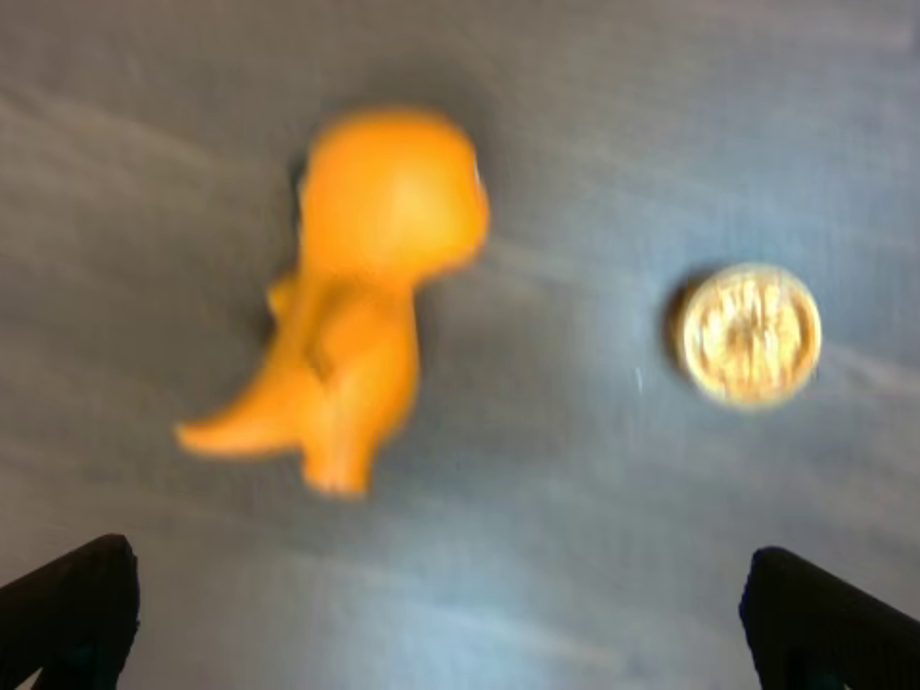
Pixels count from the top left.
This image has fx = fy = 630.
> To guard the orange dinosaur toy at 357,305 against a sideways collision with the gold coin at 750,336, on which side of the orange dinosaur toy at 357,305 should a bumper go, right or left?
right
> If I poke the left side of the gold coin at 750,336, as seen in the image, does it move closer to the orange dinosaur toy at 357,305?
no
